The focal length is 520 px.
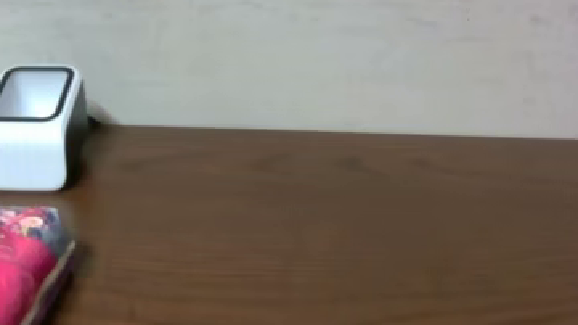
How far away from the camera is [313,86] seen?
0.596 metres

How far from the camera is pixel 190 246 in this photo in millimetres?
401

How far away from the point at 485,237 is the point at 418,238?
5.5 cm

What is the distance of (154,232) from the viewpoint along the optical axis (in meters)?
0.415

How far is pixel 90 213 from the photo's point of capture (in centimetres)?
43.3

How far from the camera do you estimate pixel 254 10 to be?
55.5 centimetres

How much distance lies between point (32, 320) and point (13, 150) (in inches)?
8.06

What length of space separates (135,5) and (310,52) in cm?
19.2

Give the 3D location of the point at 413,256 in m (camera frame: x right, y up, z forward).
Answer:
(0.093, -0.073, 0.413)

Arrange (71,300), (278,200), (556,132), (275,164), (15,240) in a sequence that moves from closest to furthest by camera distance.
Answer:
1. (15,240)
2. (71,300)
3. (278,200)
4. (275,164)
5. (556,132)

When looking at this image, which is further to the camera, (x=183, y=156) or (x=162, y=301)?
(x=183, y=156)

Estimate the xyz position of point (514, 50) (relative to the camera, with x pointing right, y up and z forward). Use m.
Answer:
(0.231, 0.114, 0.593)

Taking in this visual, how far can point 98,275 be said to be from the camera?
361mm

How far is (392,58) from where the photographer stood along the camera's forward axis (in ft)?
1.930

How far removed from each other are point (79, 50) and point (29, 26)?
58 mm

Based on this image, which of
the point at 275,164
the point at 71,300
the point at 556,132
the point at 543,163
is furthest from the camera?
the point at 556,132

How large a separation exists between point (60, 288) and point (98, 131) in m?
0.291

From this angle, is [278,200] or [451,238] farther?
[278,200]

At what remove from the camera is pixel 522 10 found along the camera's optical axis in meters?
0.575

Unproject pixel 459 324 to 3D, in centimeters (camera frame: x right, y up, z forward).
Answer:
(11.0, -10.6, 35.0)

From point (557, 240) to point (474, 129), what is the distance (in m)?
0.207

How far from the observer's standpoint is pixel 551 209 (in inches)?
19.39

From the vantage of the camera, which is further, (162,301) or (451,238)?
(451,238)
